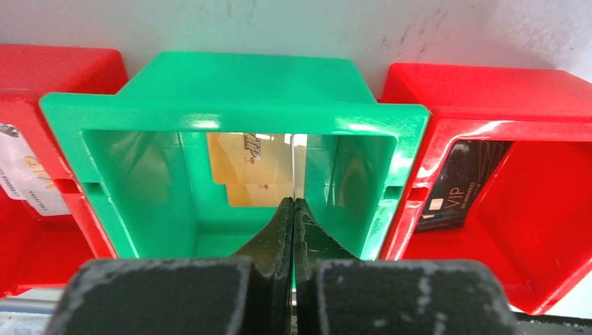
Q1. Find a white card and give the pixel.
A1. column 31, row 178

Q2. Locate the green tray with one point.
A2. column 230, row 105

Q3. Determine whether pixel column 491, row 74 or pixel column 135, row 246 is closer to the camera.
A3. pixel column 135, row 246

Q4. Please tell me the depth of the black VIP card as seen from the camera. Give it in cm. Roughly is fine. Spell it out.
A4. twenty-one centimetres

